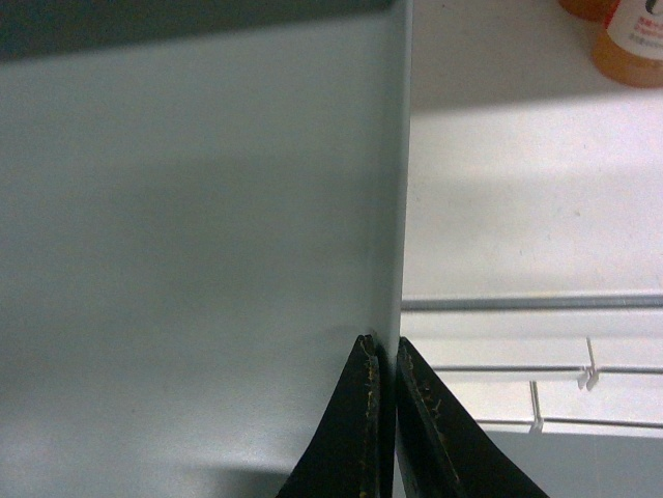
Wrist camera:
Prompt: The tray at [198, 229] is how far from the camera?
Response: From the lens, the tray at [198, 229] is about 12.6 centimetres away.

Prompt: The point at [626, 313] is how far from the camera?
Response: From the lens, the point at [626, 313] is about 20.8 centimetres away.

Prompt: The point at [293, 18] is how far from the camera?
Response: From the lens, the point at [293, 18] is about 14.1 centimetres away.

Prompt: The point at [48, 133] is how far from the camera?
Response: From the lens, the point at [48, 133] is about 15.2 centimetres away.

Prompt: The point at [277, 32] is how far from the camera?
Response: From the lens, the point at [277, 32] is about 14.1 centimetres away.

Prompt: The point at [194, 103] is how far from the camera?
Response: From the lens, the point at [194, 103] is about 14.1 centimetres away.

